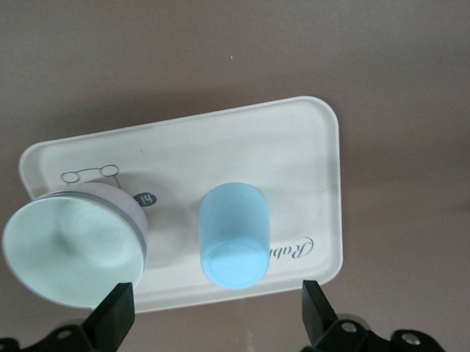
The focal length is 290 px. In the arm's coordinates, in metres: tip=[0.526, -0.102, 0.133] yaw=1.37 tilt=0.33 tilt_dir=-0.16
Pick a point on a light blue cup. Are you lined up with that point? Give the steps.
Light blue cup: pixel (233, 213)
Going straight down, the gripper lands at: (223, 204)
Offset right in the picture ≈ 0.009 m
Offset up in the picture ≈ -0.002 m
Picture right, in the arm's axes = (cos(yaw), sin(yaw)) = (cos(1.37), sin(1.37)) = (0.199, 0.980)
Picture up, in the arm's axes = (-sin(yaw), cos(yaw)) = (-0.980, 0.199)
Move = offset right * picture right + offset up * picture up = 0.009 * (0.199, 0.980) + (-0.002) * (-0.980, 0.199) = (0.004, 0.008) m
New position = tip + move = (0.526, -0.102) + (0.004, 0.008) = (0.530, -0.094) m
Length of the move = sqrt(0.004^2 + 0.008^2) = 0.009 m
Lined up (within 0.02 m)? 0.009 < 0.02, so yes
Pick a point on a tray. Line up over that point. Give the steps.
Tray: pixel (277, 147)
Going straight down, the gripper lands at: (223, 204)
Offset right in the picture ≈ 0.052 m
Offset up in the picture ≈ 0.039 m
Picture right, in the arm's axes = (cos(yaw), sin(yaw)) = (cos(1.37), sin(1.37)) = (0.199, 0.980)
Picture up, in the arm's axes = (-sin(yaw), cos(yaw)) = (-0.980, 0.199)
Move = offset right * picture right + offset up * picture up = 0.052 * (0.199, 0.980) + 0.039 * (-0.980, 0.199) = (-0.028, 0.059) m
New position = tip + move = (0.526, -0.102) + (-0.028, 0.059) = (0.498, -0.043) m
Length of the move = sqrt((-0.028)^2 + 0.059^2) = 0.065 m
Lined up to begin with (within 0.02 m)? 0.065 >= 0.02, so no
